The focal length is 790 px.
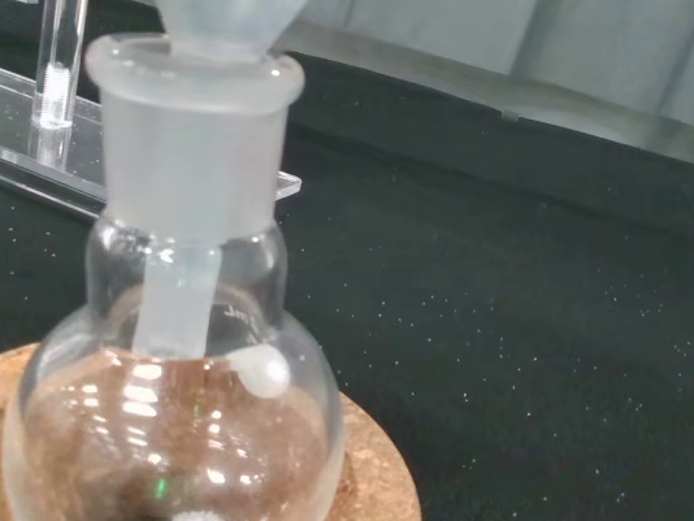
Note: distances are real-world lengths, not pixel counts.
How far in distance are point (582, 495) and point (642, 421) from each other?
55 mm

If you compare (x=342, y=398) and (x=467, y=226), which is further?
(x=467, y=226)

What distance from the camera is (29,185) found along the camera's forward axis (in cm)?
29.4

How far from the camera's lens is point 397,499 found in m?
0.13

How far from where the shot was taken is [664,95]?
91.2 centimetres

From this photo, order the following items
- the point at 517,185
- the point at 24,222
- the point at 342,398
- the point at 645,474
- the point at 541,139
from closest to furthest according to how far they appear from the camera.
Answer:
the point at 342,398
the point at 645,474
the point at 24,222
the point at 517,185
the point at 541,139

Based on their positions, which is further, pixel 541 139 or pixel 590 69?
pixel 590 69

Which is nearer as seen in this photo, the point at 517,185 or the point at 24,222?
the point at 24,222

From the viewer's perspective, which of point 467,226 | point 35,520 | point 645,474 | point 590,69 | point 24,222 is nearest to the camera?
point 35,520

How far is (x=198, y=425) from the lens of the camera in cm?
10.9

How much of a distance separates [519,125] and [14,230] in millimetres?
558

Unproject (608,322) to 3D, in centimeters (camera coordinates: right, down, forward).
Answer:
(10.2, 2.4, 31.0)

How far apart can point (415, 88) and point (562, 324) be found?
1.730 feet

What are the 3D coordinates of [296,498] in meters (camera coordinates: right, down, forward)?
(-0.007, 0.034, 0.113)

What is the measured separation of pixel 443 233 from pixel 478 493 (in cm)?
19.4

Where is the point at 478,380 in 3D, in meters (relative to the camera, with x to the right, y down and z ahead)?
(0.040, 0.036, 0.239)

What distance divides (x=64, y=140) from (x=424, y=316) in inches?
6.76

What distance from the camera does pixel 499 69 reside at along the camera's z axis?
0.95 metres

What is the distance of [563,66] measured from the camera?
0.94 m

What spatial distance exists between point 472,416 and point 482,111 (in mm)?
580

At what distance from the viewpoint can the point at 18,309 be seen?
21.4 centimetres

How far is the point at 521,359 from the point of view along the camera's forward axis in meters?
0.26

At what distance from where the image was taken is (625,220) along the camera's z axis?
47.5 cm
